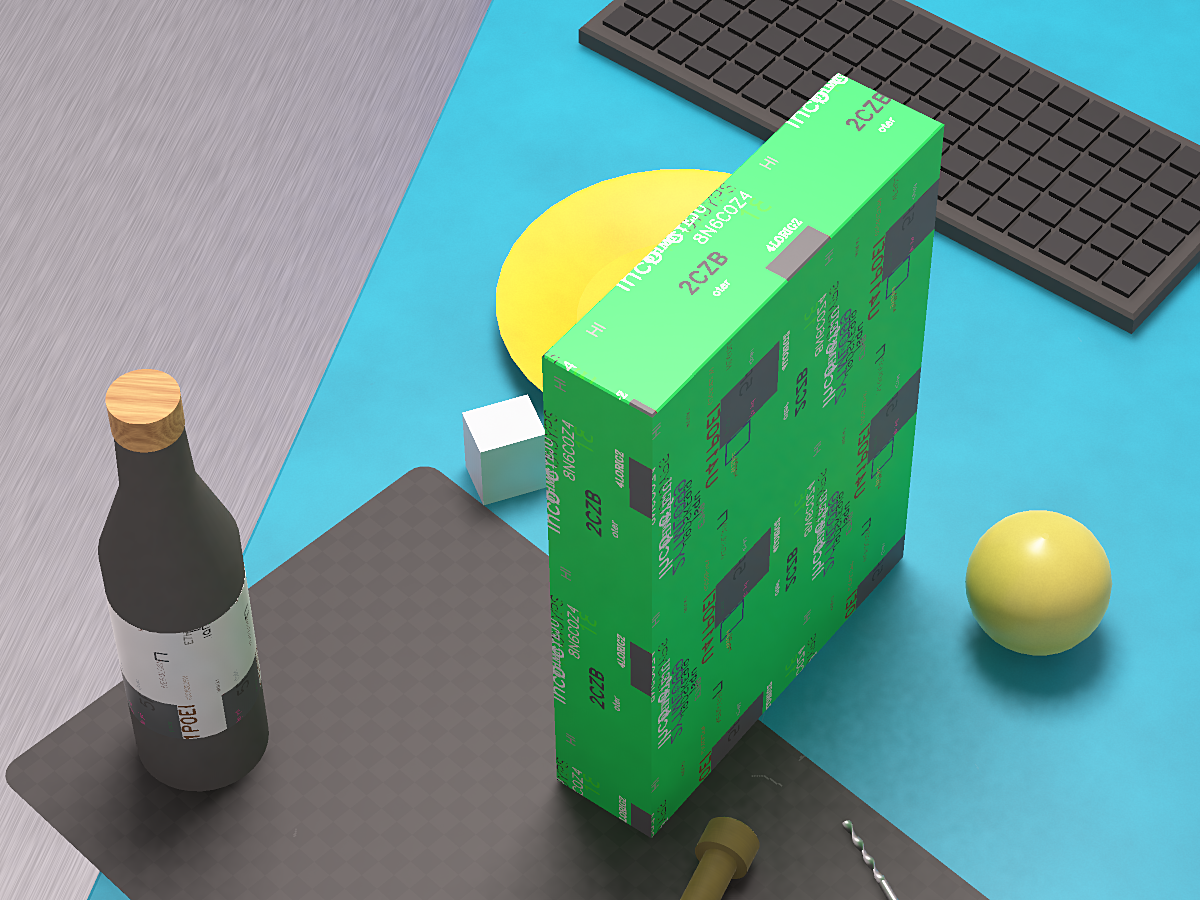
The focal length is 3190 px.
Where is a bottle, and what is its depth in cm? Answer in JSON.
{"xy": [178, 598], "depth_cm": 133.1}
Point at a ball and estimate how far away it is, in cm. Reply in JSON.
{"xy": [1038, 582], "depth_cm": 143.3}
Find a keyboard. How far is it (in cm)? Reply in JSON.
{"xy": [1004, 115], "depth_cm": 169.6}
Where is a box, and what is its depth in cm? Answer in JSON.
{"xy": [736, 448], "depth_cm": 128.6}
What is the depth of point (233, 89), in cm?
295.9
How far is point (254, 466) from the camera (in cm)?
265.4
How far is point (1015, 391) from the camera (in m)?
1.59
